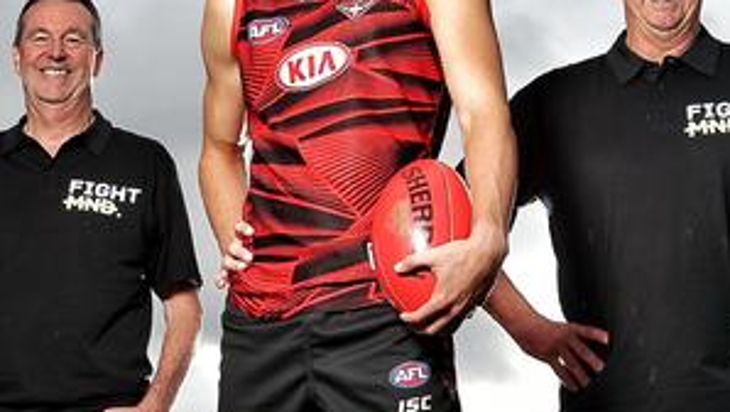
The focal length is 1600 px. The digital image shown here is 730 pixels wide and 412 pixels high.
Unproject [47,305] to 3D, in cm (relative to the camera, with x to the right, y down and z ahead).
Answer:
(-128, 40, 646)

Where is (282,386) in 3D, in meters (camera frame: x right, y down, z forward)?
(-0.24, 0.52, 4.66)

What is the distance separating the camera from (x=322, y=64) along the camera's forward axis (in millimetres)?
4801

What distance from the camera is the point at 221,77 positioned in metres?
5.30

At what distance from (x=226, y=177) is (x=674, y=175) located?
1.50 metres

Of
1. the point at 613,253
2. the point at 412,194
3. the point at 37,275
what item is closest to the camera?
the point at 412,194

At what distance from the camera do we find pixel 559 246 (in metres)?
5.52

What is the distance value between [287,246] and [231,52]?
2.59ft

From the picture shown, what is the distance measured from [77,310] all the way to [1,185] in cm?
75

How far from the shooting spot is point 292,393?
465 centimetres

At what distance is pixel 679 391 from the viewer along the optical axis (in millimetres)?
5140

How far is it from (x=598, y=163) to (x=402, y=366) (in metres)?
1.26

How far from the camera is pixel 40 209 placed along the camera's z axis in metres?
6.69

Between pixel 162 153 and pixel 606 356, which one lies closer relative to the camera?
pixel 606 356

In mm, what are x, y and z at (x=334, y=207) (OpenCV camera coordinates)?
(-90, 3, 4714)

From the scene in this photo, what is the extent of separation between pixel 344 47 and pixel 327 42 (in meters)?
0.06

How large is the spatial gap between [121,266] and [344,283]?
214 cm

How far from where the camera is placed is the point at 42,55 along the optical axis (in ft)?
22.7

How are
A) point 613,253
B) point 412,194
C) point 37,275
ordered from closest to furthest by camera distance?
1. point 412,194
2. point 613,253
3. point 37,275

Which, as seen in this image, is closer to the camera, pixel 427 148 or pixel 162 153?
pixel 427 148

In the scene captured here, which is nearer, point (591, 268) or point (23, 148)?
point (591, 268)

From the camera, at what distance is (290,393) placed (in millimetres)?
4654

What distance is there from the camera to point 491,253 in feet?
14.6
